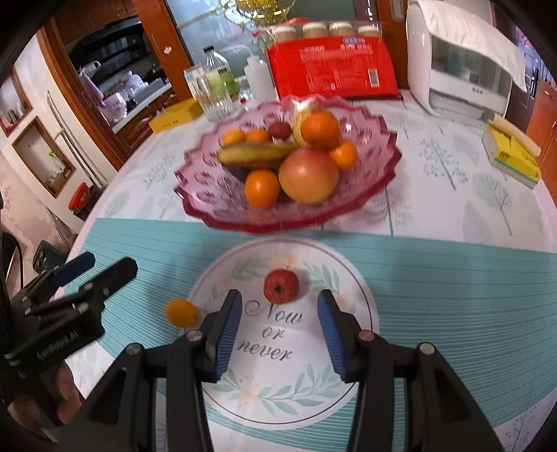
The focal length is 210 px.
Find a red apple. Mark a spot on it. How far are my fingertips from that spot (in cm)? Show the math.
Where the fingertips would meet: pixel (281, 297), depth ≈ 12.9 cm
Red apple: pixel (308, 175), depth ≈ 20.8 cm
Ahead = object depth − fingertip depth = 20.8 − 12.9 = 7.9 cm
Right of the fingertips ≈ 2.9 cm
Down from the fingertips ≈ -10.2 cm
Total distance = √(ahead² + right² + down²) = √(7.9² + 2.9² + (-10.2)²) = 13.2 cm
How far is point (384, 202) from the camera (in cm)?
23.8
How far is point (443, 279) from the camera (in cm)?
17.3
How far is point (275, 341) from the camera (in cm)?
18.4
